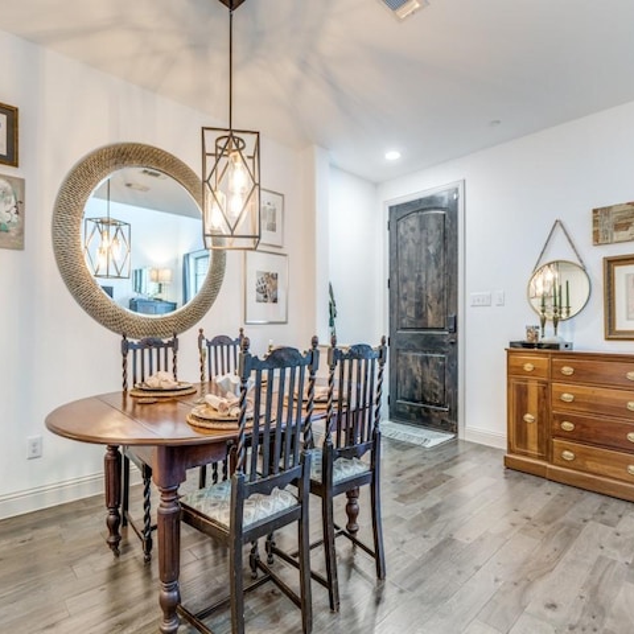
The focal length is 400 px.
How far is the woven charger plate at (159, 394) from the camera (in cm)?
202.1
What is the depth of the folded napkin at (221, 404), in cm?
159.3
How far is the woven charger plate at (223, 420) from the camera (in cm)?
152.1
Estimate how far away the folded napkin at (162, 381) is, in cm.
207.9
